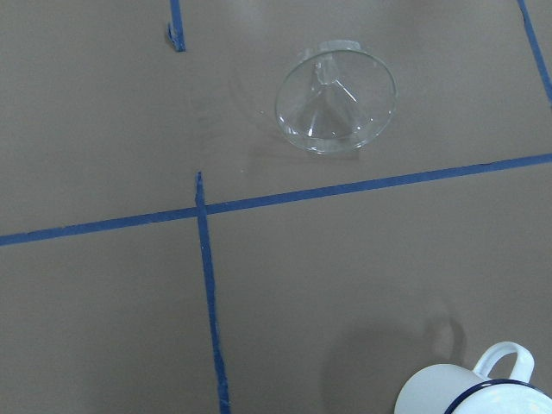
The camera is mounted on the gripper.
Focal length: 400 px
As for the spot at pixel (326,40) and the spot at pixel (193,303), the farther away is the spot at pixel (326,40).
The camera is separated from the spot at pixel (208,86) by forty-two centimetres.
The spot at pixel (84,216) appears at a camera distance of thirty-nine centimetres.
